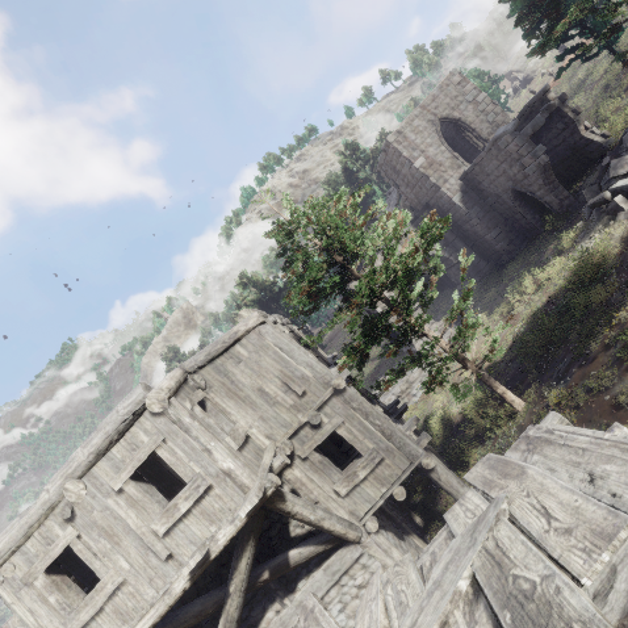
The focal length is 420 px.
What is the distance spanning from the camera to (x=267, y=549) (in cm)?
1018

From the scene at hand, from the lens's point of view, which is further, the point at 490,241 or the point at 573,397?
the point at 490,241

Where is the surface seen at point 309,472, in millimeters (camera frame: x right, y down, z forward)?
(-96, 3855, 10410)

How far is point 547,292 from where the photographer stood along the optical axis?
16.4 metres

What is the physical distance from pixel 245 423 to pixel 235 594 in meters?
3.46

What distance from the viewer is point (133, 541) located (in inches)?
324

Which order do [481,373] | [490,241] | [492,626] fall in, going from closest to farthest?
[492,626], [481,373], [490,241]

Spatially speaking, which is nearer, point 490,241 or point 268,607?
point 268,607

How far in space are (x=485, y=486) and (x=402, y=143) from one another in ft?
73.1

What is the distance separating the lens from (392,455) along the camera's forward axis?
34.1ft

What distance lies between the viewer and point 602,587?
7.59ft

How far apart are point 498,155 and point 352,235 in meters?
11.0

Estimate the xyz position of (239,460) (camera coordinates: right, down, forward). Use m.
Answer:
(-1.43, 2.83, 8.32)

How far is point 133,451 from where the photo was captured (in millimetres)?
8376

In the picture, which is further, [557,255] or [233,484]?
[557,255]

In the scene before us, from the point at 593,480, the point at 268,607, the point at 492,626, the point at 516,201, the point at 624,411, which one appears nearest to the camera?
the point at 492,626

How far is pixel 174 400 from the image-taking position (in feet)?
27.9

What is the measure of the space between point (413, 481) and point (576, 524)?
53.7 ft

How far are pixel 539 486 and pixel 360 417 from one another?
23.0 ft

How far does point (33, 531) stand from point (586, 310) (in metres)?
15.1

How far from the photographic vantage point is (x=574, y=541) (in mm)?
2648

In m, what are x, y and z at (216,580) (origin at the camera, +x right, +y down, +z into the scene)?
(-2.30, 6.28, 10.23)

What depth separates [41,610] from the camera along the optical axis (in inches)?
324
